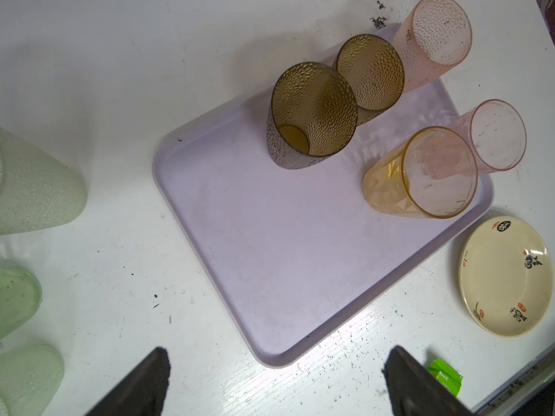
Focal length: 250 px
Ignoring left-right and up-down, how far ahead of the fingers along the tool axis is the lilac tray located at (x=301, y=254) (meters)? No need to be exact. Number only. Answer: 0.19
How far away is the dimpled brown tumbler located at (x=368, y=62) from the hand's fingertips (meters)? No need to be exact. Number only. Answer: 0.29
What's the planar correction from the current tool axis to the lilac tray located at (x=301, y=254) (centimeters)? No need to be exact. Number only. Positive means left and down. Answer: [-3, 9]
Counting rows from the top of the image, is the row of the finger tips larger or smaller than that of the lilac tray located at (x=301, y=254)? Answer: larger
